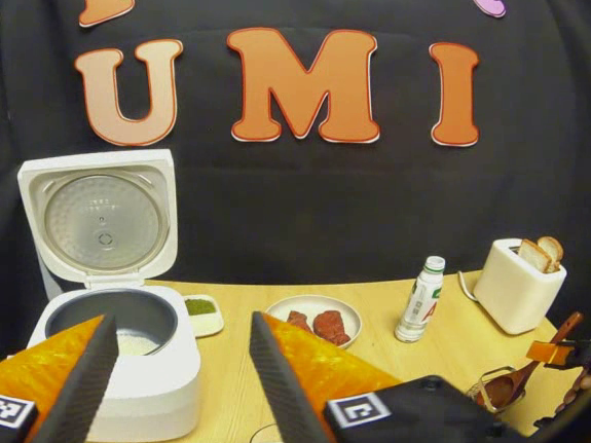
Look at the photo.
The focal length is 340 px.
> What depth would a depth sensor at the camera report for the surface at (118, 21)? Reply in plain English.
The depth of the surface at (118, 21) is 632 millimetres.
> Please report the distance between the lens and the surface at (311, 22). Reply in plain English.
The distance between the camera and the surface at (311, 22) comes out to 650 millimetres.
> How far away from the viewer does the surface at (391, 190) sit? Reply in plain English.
Relative to the camera, the surface at (391, 190) sits at a depth of 800 millimetres.
